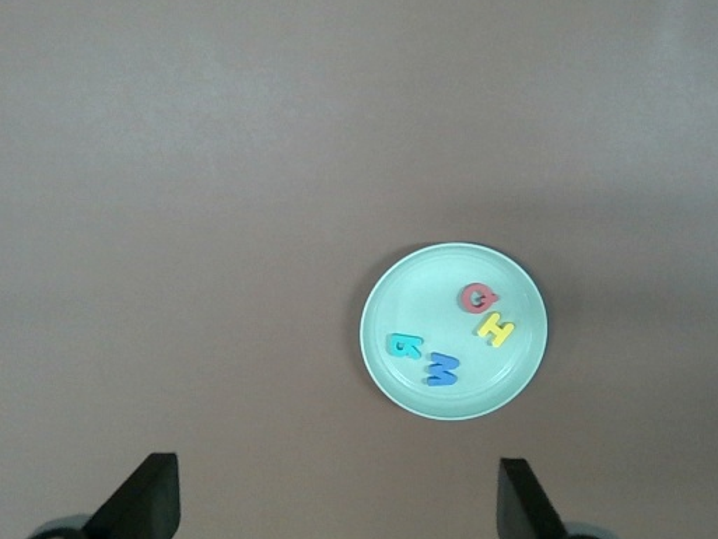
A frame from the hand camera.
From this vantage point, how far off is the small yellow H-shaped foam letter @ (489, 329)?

594 millimetres

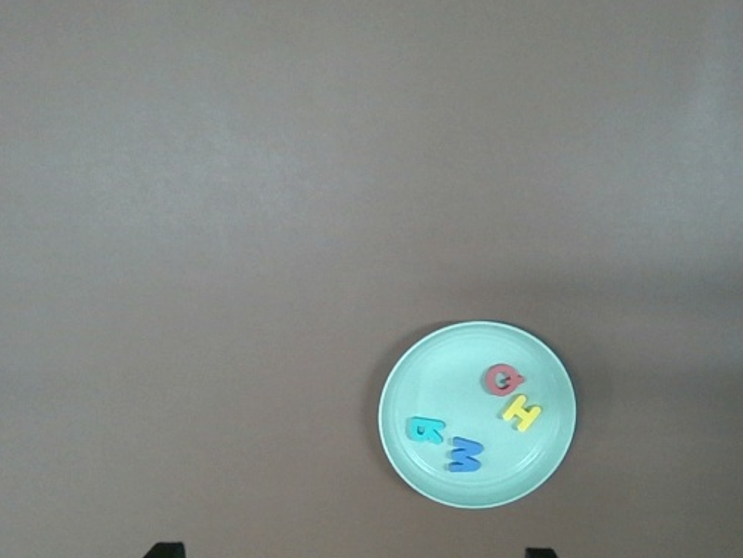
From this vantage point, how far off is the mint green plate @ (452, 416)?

605 millimetres

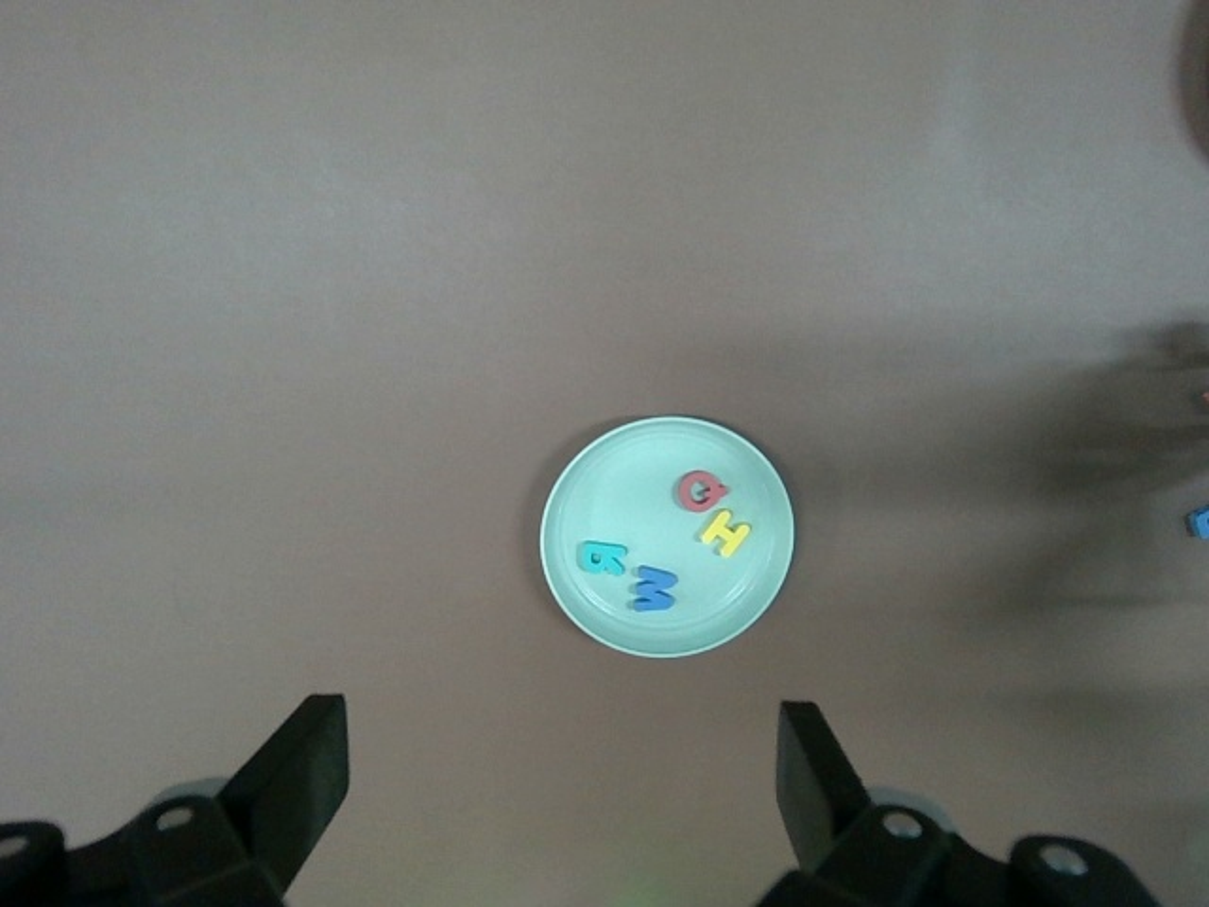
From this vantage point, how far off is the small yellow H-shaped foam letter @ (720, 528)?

591 millimetres

